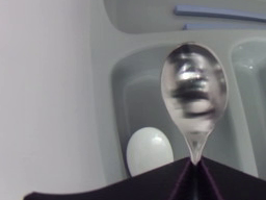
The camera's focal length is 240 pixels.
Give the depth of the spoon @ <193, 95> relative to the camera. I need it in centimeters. Maybe 8.9 cm.
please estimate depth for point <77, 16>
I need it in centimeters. It's roughly 16.4 cm from the lens.
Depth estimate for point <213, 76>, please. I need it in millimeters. About 89 mm from the camera.
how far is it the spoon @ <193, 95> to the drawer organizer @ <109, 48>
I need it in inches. It comes to 2.2 in.
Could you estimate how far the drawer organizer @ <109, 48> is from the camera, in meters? Approximately 0.122 m.
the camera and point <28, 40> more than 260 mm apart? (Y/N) N
